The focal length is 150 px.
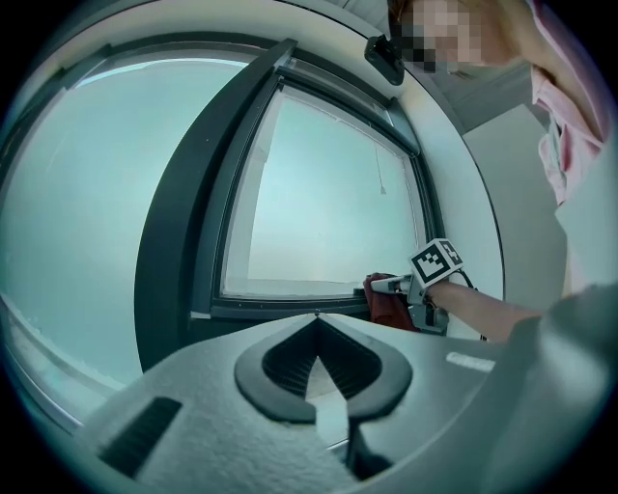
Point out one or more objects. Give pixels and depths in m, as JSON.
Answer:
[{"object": "cloth", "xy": [388, 307], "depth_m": 0.285}]

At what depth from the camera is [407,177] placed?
687 millimetres

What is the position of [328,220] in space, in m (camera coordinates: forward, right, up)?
(0.416, 0.047, 0.072)

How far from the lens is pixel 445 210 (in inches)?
22.83

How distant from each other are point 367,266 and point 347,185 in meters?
0.281

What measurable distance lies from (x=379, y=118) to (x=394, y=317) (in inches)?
31.74

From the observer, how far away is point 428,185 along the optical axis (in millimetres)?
624

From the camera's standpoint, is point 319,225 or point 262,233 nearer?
point 262,233

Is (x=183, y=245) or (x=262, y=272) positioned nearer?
(x=183, y=245)

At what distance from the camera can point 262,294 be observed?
1.006ft

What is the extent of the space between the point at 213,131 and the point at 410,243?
2.555ft

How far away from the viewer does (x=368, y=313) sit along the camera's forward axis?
0.337 metres

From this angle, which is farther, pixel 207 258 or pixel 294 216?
pixel 294 216

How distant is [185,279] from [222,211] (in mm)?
125

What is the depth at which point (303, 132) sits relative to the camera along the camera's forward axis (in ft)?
1.431

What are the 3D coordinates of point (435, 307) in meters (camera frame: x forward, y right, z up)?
(0.209, 0.224, -0.114)

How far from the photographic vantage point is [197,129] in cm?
19.1

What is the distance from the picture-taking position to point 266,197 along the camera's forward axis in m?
0.350
